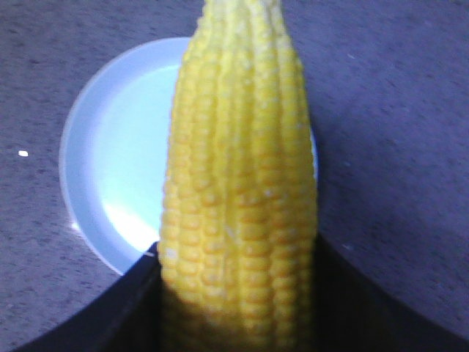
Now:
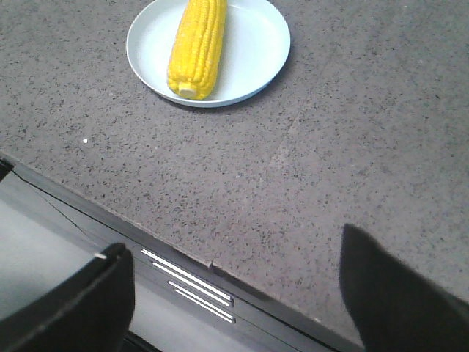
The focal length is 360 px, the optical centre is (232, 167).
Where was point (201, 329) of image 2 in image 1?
hidden
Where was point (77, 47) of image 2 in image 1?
out of view
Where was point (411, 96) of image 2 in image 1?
out of view
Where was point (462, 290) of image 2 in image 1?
out of view
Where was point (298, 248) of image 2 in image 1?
out of view
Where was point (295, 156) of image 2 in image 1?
out of view
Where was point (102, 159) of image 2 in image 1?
out of view
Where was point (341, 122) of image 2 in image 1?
hidden
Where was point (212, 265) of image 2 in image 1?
out of view
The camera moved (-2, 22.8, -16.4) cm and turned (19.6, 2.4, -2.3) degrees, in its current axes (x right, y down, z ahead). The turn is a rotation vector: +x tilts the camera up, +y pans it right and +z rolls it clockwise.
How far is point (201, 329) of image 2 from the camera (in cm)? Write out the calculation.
Match in image 1: hidden, so can't triangulate
Depth by eye ≈ 107.9 cm
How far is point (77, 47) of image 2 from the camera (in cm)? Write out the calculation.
Match in image 1: out of view, so can't triangulate
Depth by eye ≈ 43.4 cm
